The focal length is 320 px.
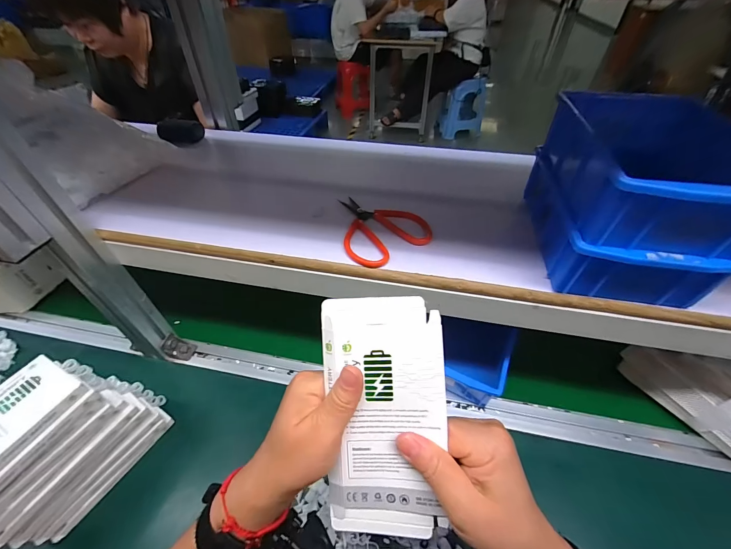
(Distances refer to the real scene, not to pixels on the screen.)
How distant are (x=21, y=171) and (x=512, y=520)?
0.49m

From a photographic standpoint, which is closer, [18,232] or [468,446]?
[468,446]

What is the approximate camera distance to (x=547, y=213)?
0.34 metres

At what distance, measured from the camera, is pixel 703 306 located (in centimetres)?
36.6

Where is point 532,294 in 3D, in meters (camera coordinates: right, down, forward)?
(0.164, 0.019, 0.311)

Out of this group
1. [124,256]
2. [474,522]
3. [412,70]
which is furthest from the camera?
[412,70]

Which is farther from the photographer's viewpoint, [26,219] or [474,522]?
[26,219]

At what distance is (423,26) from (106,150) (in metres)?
2.55

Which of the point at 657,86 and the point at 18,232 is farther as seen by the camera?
the point at 657,86

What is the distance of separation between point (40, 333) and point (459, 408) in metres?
0.69

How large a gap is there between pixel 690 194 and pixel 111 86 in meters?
1.36

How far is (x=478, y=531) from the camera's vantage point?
7.63 inches

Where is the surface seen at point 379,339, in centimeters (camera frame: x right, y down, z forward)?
(1.0, 4.6, 22.5)

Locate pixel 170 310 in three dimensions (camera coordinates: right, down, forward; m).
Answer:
(-0.332, 0.061, 0.539)

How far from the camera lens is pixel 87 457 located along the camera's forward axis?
0.34 metres

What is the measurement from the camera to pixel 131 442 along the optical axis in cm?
38.7

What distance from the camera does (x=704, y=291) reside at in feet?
0.90

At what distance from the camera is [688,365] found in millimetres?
414

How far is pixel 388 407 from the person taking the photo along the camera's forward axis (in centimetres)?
22.6

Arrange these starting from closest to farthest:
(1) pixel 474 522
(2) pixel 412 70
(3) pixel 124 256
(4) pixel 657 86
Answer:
(1) pixel 474 522
(3) pixel 124 256
(4) pixel 657 86
(2) pixel 412 70

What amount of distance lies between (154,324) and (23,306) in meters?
0.31

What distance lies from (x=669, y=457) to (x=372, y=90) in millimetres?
2597

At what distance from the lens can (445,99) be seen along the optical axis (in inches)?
100.79
